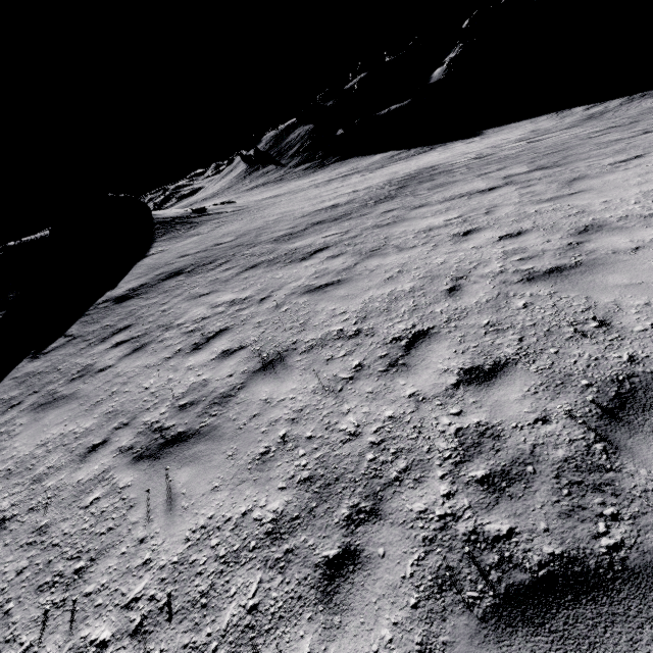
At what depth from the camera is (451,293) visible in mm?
5105

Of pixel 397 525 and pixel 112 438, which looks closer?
pixel 397 525

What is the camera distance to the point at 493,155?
55.3ft

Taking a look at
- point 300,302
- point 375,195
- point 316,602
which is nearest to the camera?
point 316,602

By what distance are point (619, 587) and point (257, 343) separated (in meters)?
5.01

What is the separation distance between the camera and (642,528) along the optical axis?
81.1 inches

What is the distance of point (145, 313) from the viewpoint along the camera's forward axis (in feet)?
31.3

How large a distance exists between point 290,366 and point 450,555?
310 centimetres

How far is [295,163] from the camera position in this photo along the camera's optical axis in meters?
53.9

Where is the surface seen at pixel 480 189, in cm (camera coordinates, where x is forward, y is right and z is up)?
(1056, 497, 444)

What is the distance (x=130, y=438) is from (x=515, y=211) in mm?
8780

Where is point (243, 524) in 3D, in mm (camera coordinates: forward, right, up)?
(2936, -748, -1784)

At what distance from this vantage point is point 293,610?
7.44 feet

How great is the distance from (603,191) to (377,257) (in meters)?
5.05

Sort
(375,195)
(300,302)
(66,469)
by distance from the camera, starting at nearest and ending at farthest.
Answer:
(66,469) → (300,302) → (375,195)

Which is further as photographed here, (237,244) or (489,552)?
(237,244)

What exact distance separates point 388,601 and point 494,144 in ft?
88.1

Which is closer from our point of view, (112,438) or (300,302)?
(112,438)

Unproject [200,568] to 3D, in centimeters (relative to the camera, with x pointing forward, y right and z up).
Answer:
(273, -105, -202)

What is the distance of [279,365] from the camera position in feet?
16.3

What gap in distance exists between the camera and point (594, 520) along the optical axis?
2.17m

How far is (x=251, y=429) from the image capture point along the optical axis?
397 cm

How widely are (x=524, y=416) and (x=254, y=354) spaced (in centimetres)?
394
